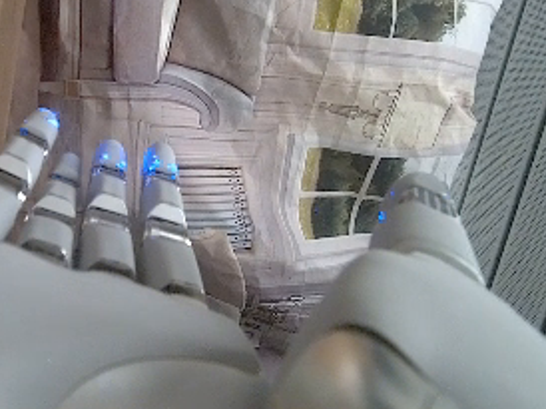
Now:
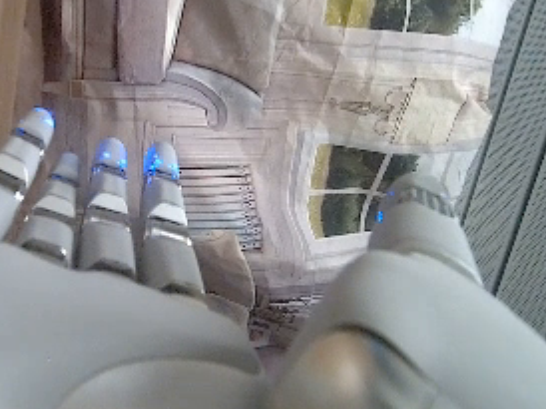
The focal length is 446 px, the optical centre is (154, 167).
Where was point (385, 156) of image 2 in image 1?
[373, 159]
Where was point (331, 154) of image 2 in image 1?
[321, 157]
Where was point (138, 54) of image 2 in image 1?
[132, 56]
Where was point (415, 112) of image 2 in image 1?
[402, 117]
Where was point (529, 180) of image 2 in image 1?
[516, 190]
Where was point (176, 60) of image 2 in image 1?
[169, 62]
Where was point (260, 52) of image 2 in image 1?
[251, 56]
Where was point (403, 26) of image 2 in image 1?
[389, 33]
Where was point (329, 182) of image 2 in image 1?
[319, 184]
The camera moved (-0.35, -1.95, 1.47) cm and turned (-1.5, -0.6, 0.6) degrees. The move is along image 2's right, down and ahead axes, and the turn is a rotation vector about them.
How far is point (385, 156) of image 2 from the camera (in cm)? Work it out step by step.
Match in image 1: (373, 159)
Lens distortion: small
Without the rotation = (373, 159) rotated by (1.5, 0.6, -0.6) degrees = (379, 145)
Shift in y = 145 - 156 = -11 px
Pixels from centre = 145 - 167 = -22 px
Depth = (focal length * move down - pixels from centre * move ahead) / shift = (446 * (-1.95) - (-22) * 1.47) / (-11) = (-869.7 - (-32.34)) / (-11) = -837.36 / (-11) = 76.1 cm
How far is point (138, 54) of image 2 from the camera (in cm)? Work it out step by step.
Match in image 1: (132, 56)
Lens distortion: small, but non-square pixels can throw off triangulation
Estimated depth ≈ 65.2 cm
